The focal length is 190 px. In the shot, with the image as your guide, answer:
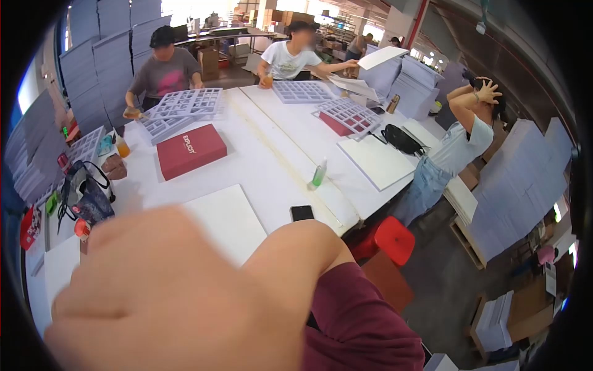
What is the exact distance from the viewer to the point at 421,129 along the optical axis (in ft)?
4.63

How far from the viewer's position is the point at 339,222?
67.3 cm

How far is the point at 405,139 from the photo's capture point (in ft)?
3.73

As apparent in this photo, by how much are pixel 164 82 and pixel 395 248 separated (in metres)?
1.96

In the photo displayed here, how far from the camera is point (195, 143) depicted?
75.7 cm

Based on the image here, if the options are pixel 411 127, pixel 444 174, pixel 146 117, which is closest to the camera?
pixel 444 174

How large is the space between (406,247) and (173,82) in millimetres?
2015

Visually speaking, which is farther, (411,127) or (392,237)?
(411,127)

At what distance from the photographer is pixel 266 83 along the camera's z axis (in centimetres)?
127.6

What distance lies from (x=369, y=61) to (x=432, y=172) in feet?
3.00

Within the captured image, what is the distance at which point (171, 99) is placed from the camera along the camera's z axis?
1002mm

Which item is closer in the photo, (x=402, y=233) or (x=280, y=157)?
(x=280, y=157)

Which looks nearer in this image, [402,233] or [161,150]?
[161,150]

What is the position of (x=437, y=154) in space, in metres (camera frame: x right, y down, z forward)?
(0.779, -0.200, 0.806)

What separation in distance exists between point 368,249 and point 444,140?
0.77 m

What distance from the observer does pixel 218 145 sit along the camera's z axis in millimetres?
785

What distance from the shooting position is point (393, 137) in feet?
3.67

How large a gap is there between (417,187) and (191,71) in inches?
72.17

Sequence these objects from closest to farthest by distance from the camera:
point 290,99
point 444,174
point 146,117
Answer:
point 444,174 < point 146,117 < point 290,99

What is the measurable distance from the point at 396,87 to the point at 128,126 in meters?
2.35

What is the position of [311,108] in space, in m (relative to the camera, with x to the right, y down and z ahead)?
(0.116, -0.553, 1.194)

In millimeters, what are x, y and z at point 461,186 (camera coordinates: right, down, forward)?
(1686, -47, 1354)

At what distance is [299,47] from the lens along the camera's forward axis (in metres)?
1.28
